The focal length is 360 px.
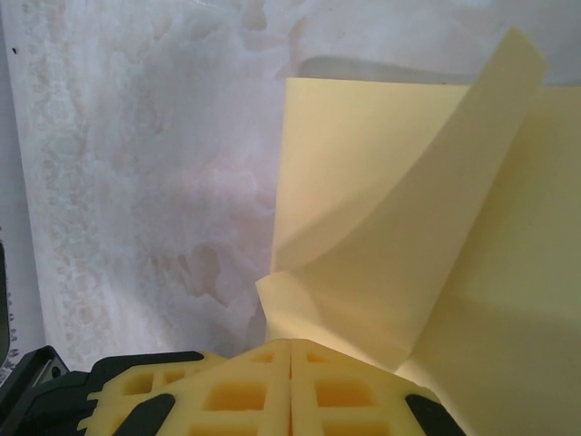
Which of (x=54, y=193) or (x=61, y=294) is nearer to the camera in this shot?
(x=54, y=193)

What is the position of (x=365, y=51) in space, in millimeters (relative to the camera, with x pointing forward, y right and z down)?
(93, 20, -45)

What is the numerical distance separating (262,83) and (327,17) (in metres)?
0.03

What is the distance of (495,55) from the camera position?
2.85 inches

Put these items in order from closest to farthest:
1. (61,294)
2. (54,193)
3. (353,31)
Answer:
1. (353,31)
2. (54,193)
3. (61,294)

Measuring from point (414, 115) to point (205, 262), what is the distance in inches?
4.49

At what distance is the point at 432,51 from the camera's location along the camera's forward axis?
81mm

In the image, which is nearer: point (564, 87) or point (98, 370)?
point (564, 87)

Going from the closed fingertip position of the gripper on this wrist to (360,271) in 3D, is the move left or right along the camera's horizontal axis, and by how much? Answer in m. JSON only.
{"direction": "right", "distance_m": 0.019}

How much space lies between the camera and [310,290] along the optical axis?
0.11m

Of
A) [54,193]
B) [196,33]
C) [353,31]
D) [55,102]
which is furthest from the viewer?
[54,193]

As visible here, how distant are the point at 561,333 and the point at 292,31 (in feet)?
0.34

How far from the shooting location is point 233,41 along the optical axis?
130mm

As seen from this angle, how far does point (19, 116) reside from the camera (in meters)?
0.47

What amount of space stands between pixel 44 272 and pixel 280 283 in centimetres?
48.8

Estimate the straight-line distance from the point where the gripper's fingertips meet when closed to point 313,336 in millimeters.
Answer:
23

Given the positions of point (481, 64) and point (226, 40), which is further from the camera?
point (226, 40)

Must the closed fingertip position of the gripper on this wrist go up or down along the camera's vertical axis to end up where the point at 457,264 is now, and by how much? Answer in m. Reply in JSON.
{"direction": "up", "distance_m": 0.025}

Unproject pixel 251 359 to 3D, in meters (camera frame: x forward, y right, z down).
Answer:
(0.078, -0.009, 0.030)

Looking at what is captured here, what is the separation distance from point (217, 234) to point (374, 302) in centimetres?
8.0

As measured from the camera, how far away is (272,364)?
0.07m

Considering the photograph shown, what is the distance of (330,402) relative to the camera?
2.81 inches

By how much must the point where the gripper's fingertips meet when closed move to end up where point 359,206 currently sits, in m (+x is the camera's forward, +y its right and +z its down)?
(0.002, 0.018, -0.039)

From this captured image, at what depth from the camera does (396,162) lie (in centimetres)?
8.7

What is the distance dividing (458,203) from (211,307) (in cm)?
12.3

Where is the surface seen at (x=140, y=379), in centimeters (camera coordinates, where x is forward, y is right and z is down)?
(12.0, -5.1, 5.3)

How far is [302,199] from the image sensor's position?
112mm
